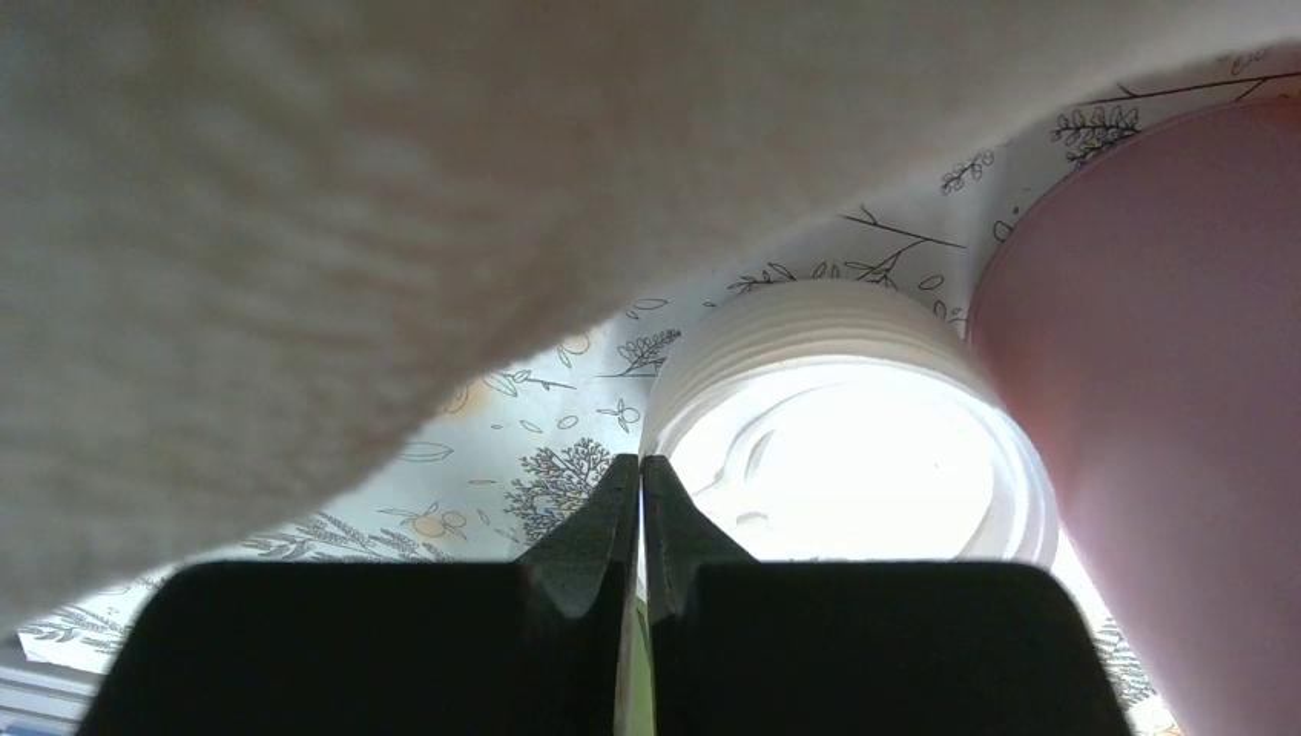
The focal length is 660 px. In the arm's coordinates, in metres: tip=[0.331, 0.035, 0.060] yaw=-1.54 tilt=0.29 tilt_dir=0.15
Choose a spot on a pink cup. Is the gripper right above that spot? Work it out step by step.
Pink cup: at (1136, 336)
Spot straight below the gripper: (651, 355)
Offset right in the image ≈ 0.095 m
Offset up in the image ≈ 0.034 m
Image right, in the arm's axes = (cos(yaw), sin(yaw)) = (cos(-1.54), sin(-1.54)) = (0.031, -1.000)
Image up, in the arm's axes = (-sin(yaw), cos(yaw)) = (1.000, 0.031)
Move = offset right × image right + offset up × image up = 0.095 × (0.031, -1.000) + 0.034 × (1.000, 0.031) = (0.037, -0.094) m
New position = tip + move = (0.331, 0.035) + (0.037, -0.094) = (0.368, -0.059) m
Length of the move = √(0.037² + (-0.094)²) = 0.101 m
Lined up (within 0.02 m)? 0.101 ≥ 0.02, so no
